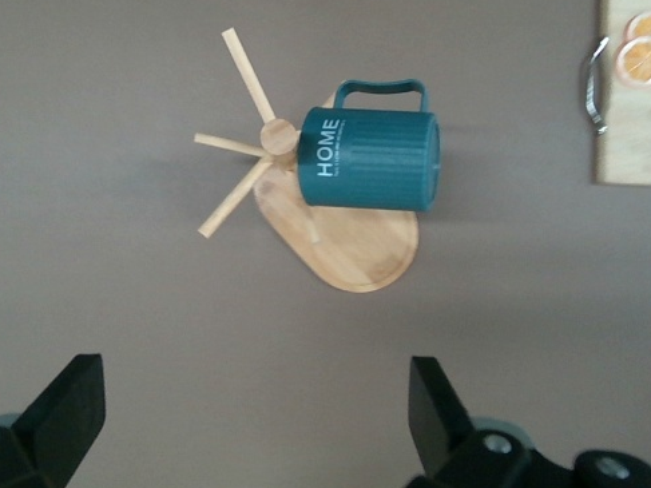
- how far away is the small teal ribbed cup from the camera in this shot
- 14.9 inches
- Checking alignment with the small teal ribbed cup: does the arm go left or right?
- right
